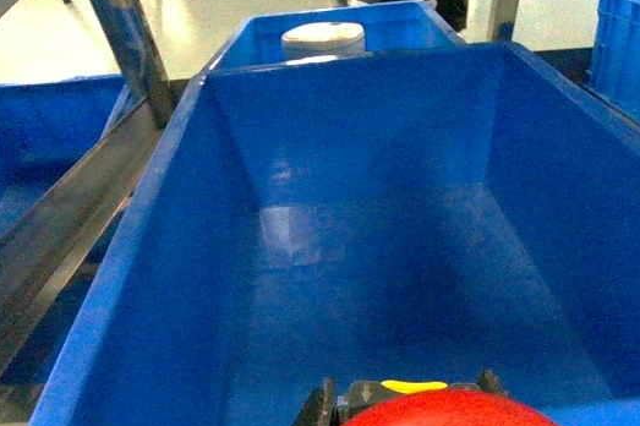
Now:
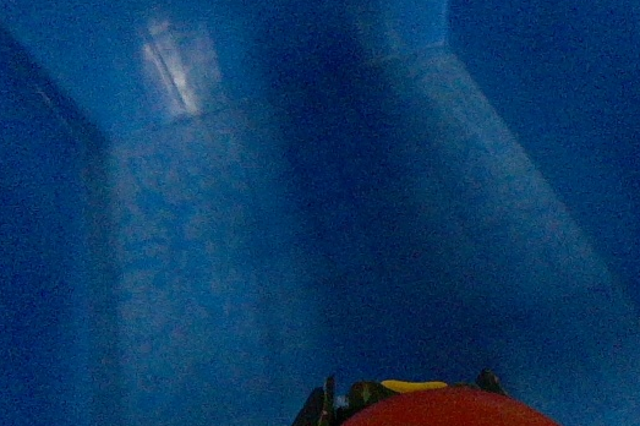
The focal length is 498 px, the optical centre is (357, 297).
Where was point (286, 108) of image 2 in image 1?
[376, 205]
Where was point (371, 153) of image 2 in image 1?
[424, 235]
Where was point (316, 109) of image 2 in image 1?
[394, 207]
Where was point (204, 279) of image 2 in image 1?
[308, 284]
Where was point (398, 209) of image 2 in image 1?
[435, 265]
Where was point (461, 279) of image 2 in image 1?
[467, 305]
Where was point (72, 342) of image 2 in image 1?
[228, 297]
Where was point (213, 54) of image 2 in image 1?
[338, 167]
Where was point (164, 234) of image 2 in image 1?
[287, 259]
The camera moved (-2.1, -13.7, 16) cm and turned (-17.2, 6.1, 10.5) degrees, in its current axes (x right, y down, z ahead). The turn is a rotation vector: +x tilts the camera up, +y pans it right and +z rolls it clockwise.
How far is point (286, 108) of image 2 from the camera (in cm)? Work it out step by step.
Match in image 1: (376, 205)
Lens distortion: small
Corrected for the turn = (376, 205) rotated by (17.2, -6.1, -10.5) degrees = (288, 39)
Shift in y = 39 - 108 = -69 px
Pixels from centre = 39 - 297 = -258 px
Depth = (focal length * move down - pixels from centre * move ahead) / shift = (498 * (-13.7) - (-258) * 16) / (-69) = (-6822.6 - (-4128)) / (-69) = -2694.6 / (-69) = 39.1 cm
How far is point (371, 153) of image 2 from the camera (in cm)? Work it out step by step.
Match in image 1: (424, 235)
Lens distortion: small
Corrected for the turn = (424, 235) rotated by (17.2, -6.1, -10.5) degrees = (346, 67)
Shift in y = 67 - 153 = -86 px
Pixels from centre = 67 - 297 = -230 px
Depth = (focal length * move down - pixels from centre * move ahead) / shift = (498 * (-13.7) - (-230) * 16) / (-86) = (-6822.6 - (-3680)) / (-86) = -3142.6 / (-86) = 36.5 cm
